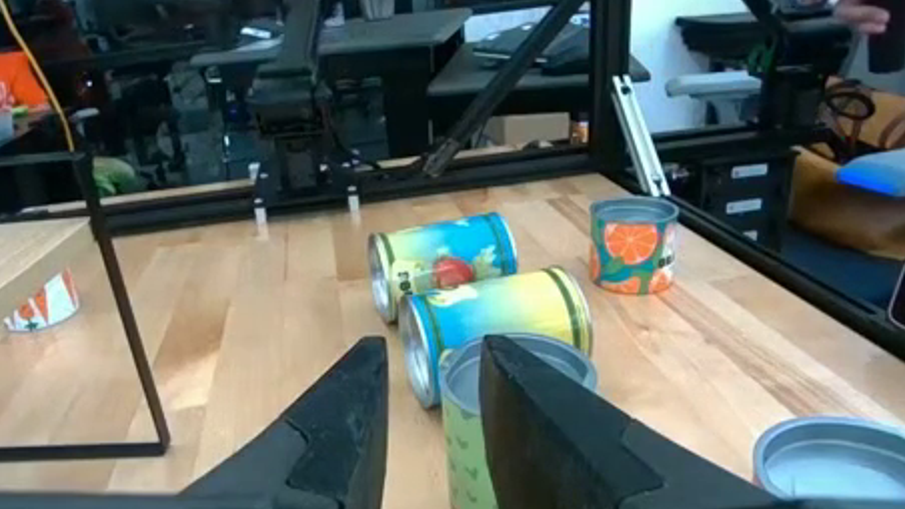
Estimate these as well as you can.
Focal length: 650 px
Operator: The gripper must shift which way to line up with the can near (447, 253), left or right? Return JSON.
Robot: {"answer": "right"}
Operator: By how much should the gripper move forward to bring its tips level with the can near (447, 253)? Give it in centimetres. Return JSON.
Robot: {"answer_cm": 34.2}
